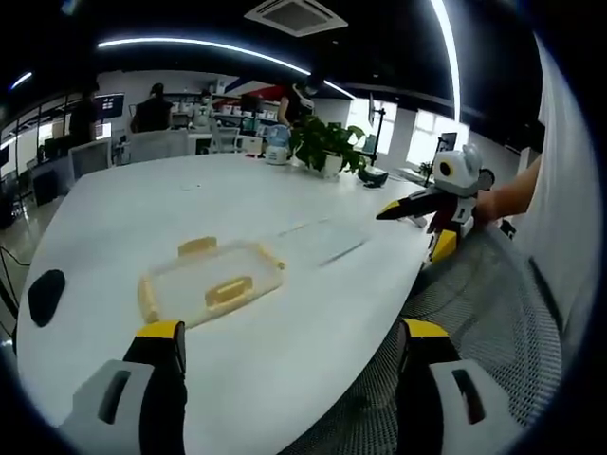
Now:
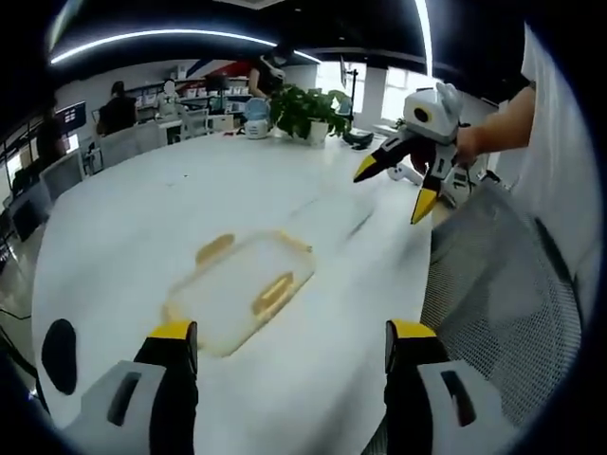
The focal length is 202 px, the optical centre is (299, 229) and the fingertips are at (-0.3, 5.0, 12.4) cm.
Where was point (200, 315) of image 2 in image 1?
[167, 297]
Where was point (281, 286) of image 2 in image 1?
[237, 286]
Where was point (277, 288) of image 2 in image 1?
[233, 287]
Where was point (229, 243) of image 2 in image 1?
[212, 245]
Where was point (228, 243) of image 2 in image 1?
[210, 244]
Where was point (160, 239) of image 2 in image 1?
[158, 231]
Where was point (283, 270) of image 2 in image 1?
[242, 274]
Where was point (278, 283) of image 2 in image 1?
[235, 283]
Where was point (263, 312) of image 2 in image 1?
[216, 305]
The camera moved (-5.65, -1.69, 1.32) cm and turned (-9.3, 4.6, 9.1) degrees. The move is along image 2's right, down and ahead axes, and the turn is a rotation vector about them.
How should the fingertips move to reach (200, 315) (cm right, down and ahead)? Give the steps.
In image 1: (167, 297)
Lens distortion: too large to triangulate
Estimated depth ≈ 17.9 cm
Right of the camera ≈ -10.4 cm
Down from the camera ≈ 9.0 cm
From the fingertips = (right, down, depth) − fingertips = (-10.4, 9.0, 17.9) − (-0.3, 5.0, 12.4) = (-10.1, 4.0, 5.5) cm
Would the fingertips close on that exact spot? no
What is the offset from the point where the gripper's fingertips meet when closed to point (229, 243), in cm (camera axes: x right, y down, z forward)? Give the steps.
In image 1: (212, 245)
Lens distortion: too large to triangulate
Estimated depth ≈ 24.7 cm
Right of the camera ≈ -9.0 cm
Down from the camera ≈ 1.7 cm
From the fingertips = (right, down, depth) − fingertips = (-9.0, 1.7, 24.7) − (-0.3, 5.0, 12.4) = (-8.7, -3.3, 12.3) cm
Would the fingertips close on that exact spot? no
